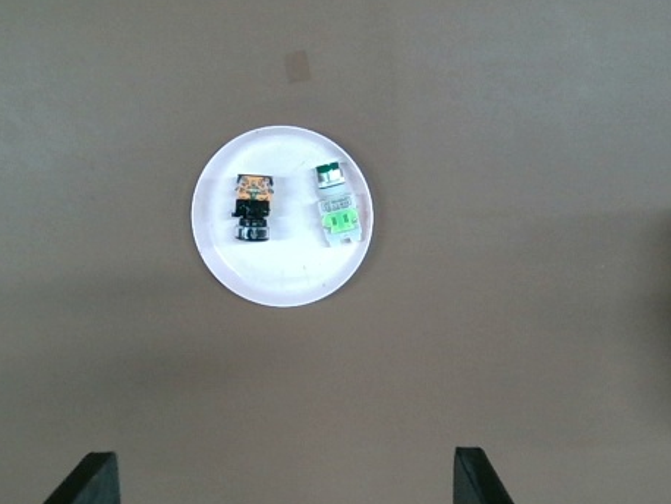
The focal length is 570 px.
Prompt: How far from the camera would you say the white plate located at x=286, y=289 is in inches? Roughly is fine. Say it as you would aloud.
Response: twenty-four inches

Prompt: how far from the orange switch are the gripper tips right now
Give it in inches. Roughly is fine. Say it as you would aloud.
Response: seventeen inches

Prompt: Operator question: is the white plate on the right of the gripper?
Response: no

